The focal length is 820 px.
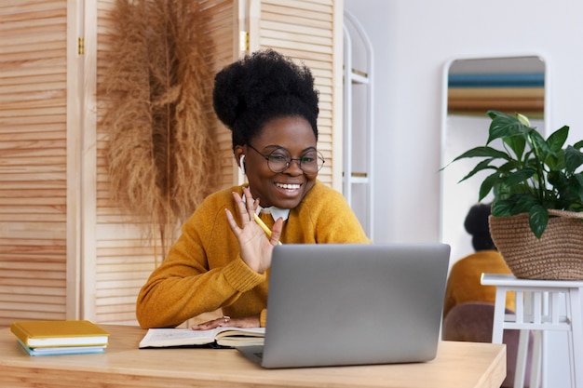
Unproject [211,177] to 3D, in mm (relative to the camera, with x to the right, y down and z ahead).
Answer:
(-326, -69, 3363)

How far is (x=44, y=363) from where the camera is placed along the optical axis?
145 centimetres

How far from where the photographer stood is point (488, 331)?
337 centimetres

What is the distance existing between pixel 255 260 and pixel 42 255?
1.87 metres

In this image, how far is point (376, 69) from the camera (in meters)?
3.94

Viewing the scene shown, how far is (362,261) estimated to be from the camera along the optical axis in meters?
1.35

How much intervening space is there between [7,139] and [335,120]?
4.51 feet

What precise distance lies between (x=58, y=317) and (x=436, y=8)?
2.18 meters

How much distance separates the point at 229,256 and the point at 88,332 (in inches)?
24.9

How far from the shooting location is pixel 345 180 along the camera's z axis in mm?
3711

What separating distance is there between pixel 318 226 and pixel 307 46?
1421 millimetres

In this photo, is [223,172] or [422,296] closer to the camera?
[422,296]

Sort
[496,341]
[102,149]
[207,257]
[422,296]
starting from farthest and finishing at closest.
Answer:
[102,149], [496,341], [207,257], [422,296]

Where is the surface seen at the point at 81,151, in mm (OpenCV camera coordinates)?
(-848, -173, 3316)

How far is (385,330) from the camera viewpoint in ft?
4.59

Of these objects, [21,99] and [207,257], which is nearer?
[207,257]

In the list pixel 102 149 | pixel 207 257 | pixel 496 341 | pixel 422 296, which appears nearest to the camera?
pixel 422 296

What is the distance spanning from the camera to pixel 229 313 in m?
2.13

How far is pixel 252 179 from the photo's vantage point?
82.4 inches

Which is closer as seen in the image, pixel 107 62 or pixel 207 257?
pixel 207 257

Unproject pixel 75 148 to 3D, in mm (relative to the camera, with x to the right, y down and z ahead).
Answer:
(-868, -184, 3307)

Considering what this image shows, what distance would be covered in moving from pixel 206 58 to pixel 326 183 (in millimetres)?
724

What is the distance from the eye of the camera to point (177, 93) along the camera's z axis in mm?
3320
